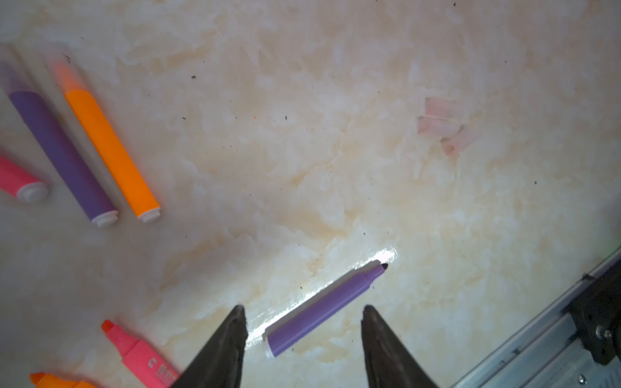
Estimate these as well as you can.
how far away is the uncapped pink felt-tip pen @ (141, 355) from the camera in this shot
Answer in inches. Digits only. 5.9
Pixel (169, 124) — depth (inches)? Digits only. 6.8
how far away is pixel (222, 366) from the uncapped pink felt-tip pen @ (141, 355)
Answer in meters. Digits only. 0.130
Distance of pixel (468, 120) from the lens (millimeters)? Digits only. 238
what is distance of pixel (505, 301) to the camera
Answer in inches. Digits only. 9.1
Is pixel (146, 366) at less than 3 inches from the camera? No
